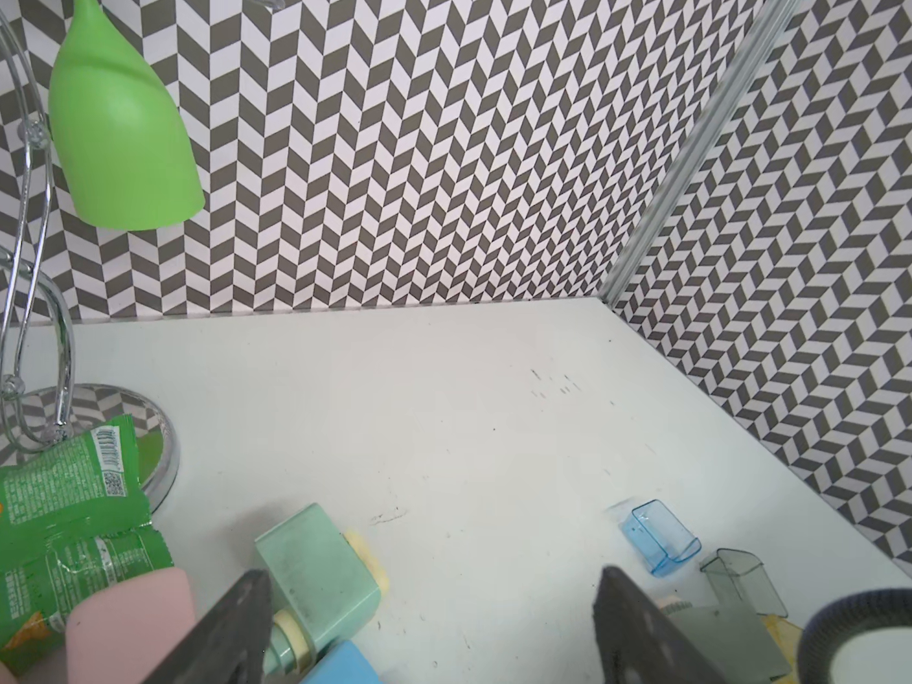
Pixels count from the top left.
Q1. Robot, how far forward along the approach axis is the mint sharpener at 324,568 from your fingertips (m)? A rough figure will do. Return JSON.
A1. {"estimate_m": 0.13}

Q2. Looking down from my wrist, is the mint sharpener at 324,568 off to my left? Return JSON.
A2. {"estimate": true}

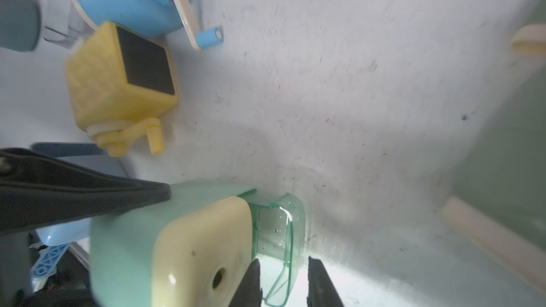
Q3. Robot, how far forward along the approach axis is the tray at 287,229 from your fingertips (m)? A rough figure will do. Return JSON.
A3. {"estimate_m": 0.04}

